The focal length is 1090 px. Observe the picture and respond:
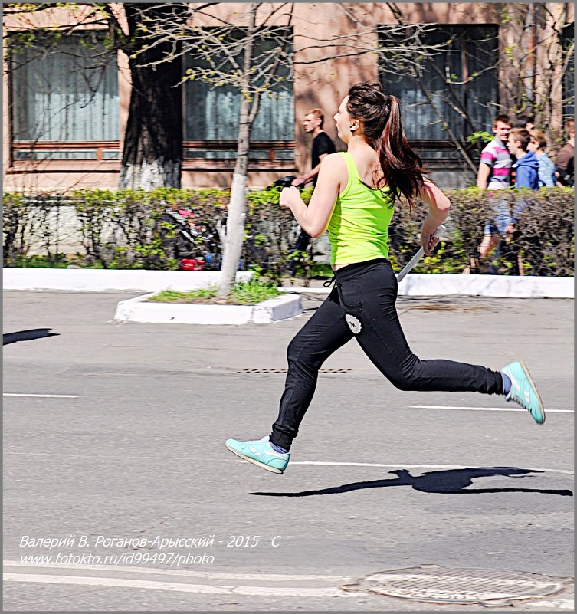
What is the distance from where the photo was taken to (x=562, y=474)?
6.00m

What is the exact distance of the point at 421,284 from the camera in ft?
43.4

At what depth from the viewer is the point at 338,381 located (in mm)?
8930

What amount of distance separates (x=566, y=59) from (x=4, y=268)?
29.6 ft

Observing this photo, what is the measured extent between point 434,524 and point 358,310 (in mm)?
1051

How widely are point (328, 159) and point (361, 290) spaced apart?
641 millimetres

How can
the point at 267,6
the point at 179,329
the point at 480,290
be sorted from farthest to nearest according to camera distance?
the point at 267,6 → the point at 480,290 → the point at 179,329

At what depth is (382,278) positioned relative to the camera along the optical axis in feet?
16.9

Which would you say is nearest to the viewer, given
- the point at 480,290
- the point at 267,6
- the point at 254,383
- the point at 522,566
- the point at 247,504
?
the point at 522,566

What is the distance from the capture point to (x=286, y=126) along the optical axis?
2042 cm

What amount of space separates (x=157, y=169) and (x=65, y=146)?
530cm

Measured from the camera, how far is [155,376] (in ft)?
29.6

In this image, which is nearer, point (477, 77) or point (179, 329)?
point (179, 329)

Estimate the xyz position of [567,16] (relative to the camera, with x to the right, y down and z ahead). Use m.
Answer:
(4.38, -4.56, 17.19)

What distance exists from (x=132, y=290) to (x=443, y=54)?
353 inches

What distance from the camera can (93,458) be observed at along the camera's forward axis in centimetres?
630

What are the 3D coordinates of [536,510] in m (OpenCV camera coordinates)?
(1.20, 0.98, 5.30)

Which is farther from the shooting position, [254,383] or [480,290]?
[480,290]

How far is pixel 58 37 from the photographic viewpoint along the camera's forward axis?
15.4 metres

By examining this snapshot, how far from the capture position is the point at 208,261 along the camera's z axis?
543 inches

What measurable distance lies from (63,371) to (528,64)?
1092 cm

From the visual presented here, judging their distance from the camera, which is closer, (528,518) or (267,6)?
(528,518)

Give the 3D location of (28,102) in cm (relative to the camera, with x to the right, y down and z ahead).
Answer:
(-507, -399, 2134)
